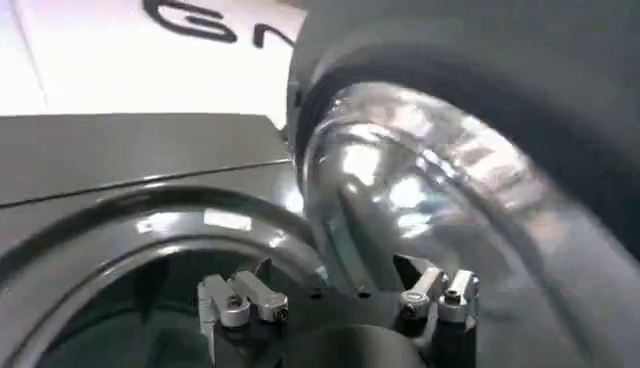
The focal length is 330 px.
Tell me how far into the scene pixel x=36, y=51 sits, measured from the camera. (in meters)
1.580 m

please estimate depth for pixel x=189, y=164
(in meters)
0.560 m

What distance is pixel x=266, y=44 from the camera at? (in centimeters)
288.3 cm

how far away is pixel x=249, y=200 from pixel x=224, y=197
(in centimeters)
4.2 cm

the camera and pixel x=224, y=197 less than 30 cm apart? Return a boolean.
false

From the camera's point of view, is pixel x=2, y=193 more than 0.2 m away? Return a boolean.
true

